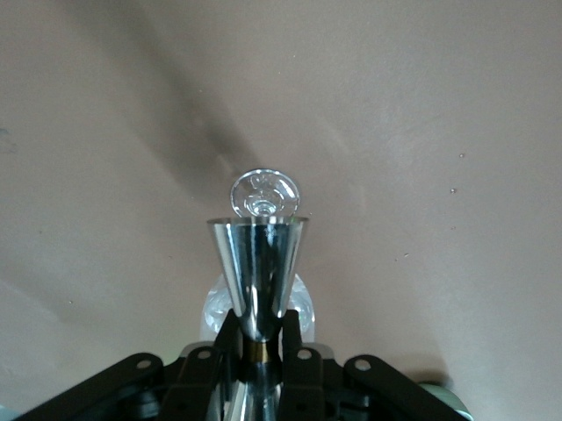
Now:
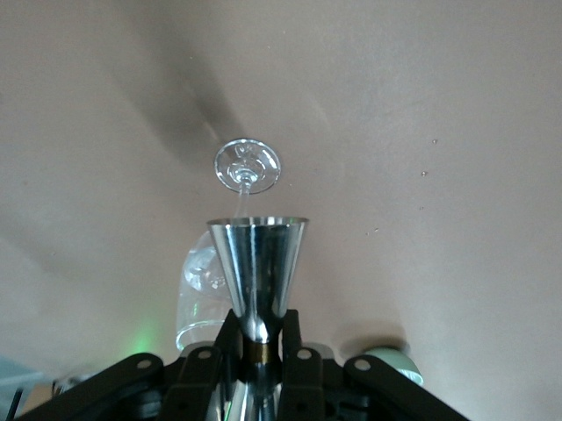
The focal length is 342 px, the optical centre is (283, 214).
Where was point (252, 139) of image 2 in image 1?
[267, 168]
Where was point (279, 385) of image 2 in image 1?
moved
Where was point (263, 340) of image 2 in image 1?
moved
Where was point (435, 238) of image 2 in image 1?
[471, 259]
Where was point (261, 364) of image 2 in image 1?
moved
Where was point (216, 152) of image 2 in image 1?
[231, 185]
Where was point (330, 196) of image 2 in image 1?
[354, 222]
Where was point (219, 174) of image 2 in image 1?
[235, 208]
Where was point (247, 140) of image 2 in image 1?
[262, 170]
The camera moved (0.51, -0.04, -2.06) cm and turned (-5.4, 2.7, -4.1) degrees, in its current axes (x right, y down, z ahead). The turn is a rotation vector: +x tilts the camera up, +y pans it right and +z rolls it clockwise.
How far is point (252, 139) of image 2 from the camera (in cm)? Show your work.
Same point in image 1: (267, 168)
Lens distortion: small
Corrected for the turn = (267, 168) rotated by (5.4, -2.7, 4.1) degrees = (255, 133)
Disparity in y = 133 − 139 = -6 px, too small to triangulate
Depth by eye ≈ 33.6 cm
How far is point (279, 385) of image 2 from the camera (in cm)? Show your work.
Same point in image 1: it moved, so can't triangulate
Depth by eye ≈ 13.3 cm
